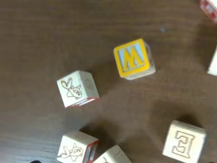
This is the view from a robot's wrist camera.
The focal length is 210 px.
Input: How far off is the block at column 184, row 141 from whoever took this picture in inches? Return JSON.
Output: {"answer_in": 7.2}
Input: Planning a pinch grasp on the block at column 184, row 141: how wide is it in inches? Return JSON.
Output: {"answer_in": 1.2}
